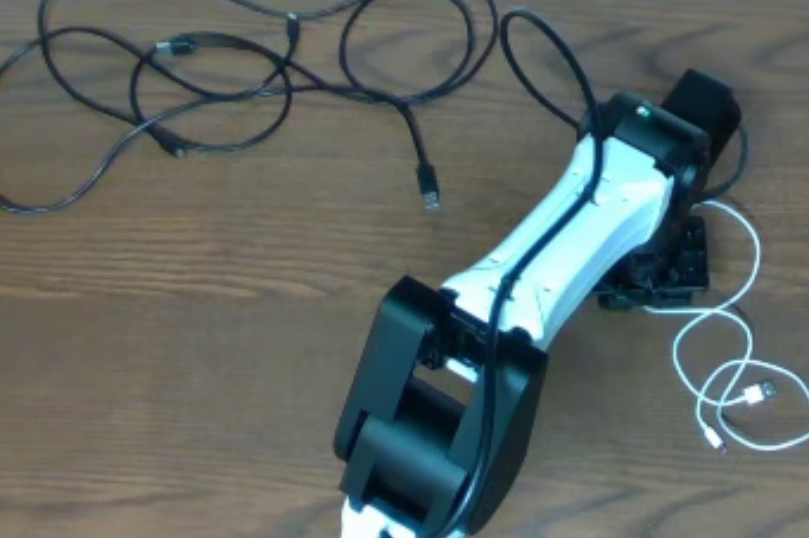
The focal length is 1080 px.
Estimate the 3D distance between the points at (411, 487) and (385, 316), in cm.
9.5
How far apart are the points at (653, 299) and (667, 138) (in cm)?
19.8
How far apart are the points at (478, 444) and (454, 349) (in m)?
0.059
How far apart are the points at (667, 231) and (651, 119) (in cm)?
10.4
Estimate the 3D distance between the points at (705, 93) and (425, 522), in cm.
36.9
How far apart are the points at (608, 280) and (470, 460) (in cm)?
32.2
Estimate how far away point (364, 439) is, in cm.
58.6
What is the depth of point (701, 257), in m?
0.851
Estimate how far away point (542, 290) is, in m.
0.584
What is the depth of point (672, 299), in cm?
86.3
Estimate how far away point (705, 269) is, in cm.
84.8
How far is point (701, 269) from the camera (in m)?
0.848
